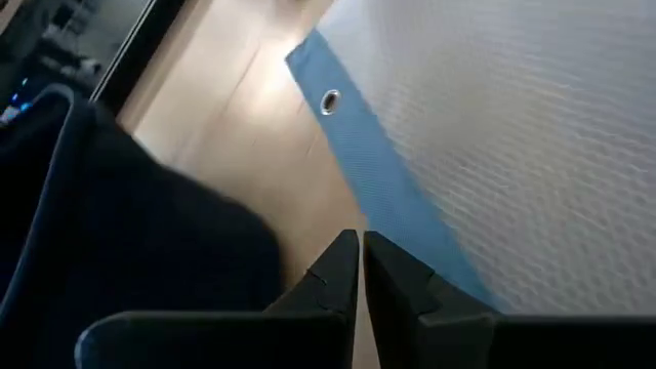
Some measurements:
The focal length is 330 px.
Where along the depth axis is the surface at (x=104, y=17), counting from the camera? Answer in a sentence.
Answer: It's roughly 301 cm from the lens.
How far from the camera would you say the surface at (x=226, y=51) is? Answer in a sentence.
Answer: The camera is 25 cm from the surface at (x=226, y=51).
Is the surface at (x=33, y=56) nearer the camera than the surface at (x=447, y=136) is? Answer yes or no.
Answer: No.
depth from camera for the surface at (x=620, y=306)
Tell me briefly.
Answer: Maybe 8 cm.
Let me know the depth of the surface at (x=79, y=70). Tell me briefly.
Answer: Approximately 275 cm.
